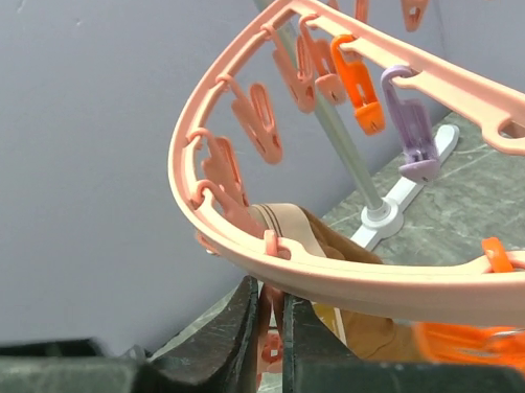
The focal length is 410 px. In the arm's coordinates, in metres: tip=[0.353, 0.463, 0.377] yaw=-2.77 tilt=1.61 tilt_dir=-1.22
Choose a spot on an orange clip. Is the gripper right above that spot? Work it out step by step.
Orange clip: at (355, 72)
Where the gripper would land: (274, 288)
Offset right in the picture: about 0.044 m
Offset up in the picture: about 0.122 m
Picture right, in the arm's axes = (cos(yaw), sin(yaw)) = (cos(-2.77), sin(-2.77)) = (-0.932, -0.363)
Picture up, in the arm's axes = (-sin(yaw), cos(yaw)) = (0.363, -0.932)
Move = offset right * picture right + offset up * picture up = 0.044 * (-0.932, -0.363) + 0.122 * (0.363, -0.932) = (0.003, -0.130) m
Goal = tip + move = (0.353, 0.463) + (0.003, -0.130) = (0.356, 0.333) m
Distance to move = sqrt(0.003^2 + (-0.130)^2) = 0.130 m
Lined up (within 0.02 m)? 0.130 >= 0.02, so no
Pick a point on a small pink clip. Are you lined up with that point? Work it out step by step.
Small pink clip: at (220, 166)
Where the gripper would land: (274, 288)
Offset right in the picture: about -0.028 m
Offset up in the picture: about 0.075 m
Picture right, in the arm's axes = (cos(yaw), sin(yaw)) = (cos(-2.77), sin(-2.77)) = (-0.932, -0.363)
Picture up, in the arm's axes = (-sin(yaw), cos(yaw)) = (0.363, -0.932)
Move = offset right * picture right + offset up * picture up = -0.028 * (-0.932, -0.363) + 0.075 * (0.363, -0.932) = (0.053, -0.060) m
Goal = tip + move = (0.353, 0.463) + (0.053, -0.060) = (0.406, 0.403) m
Distance to move = sqrt(0.053^2 + (-0.060)^2) = 0.080 m
Lined up (within 0.02 m)? 0.080 >= 0.02, so no
